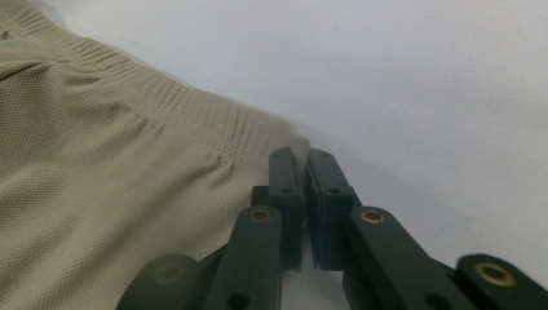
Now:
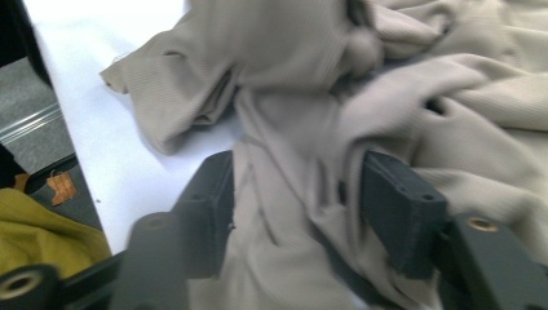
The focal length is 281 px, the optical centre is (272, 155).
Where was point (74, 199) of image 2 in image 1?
out of view
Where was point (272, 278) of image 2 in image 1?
out of view
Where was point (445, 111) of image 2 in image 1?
out of view
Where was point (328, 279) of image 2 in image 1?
out of view
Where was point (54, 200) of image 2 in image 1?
out of view
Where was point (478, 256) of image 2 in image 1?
on the gripper
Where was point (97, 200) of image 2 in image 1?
out of view
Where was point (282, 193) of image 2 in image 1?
out of view
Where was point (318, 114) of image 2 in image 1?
out of view
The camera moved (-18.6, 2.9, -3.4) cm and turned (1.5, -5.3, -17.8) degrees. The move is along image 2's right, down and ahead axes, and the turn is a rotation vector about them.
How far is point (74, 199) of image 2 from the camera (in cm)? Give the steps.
In image 1: out of view, so can't triangulate
Depth by eye: about 25.6 cm
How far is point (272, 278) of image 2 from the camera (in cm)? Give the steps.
In image 1: out of view, so can't triangulate
Depth by eye: about 9.8 cm
